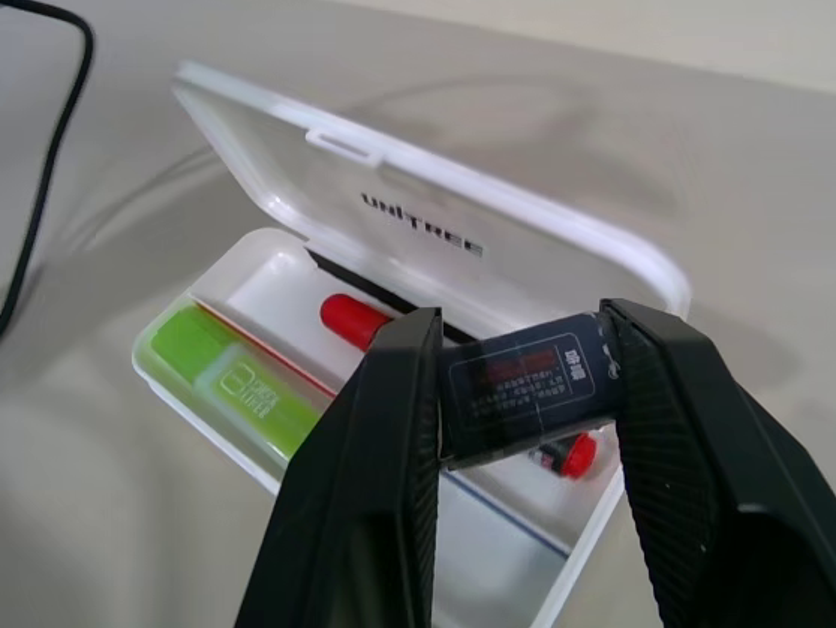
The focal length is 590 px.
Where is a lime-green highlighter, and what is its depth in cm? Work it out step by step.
Location: (201, 349)
Edge pixels: (213, 405), (258, 359)
Apparent size = sqrt((258 - 213)^2 + (405 - 359)^2) = 64 px
Actual size: about 2.3 cm
Depth = focal length * actual size / apparent size = 590 * 2.3 / 64 = 21.2 cm
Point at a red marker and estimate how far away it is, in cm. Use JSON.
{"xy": [348, 318], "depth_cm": 23.8}
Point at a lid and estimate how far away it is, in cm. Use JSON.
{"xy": [457, 240], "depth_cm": 18.7}
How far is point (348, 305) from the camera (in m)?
0.24
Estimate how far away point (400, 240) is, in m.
0.22
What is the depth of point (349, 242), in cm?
25.7
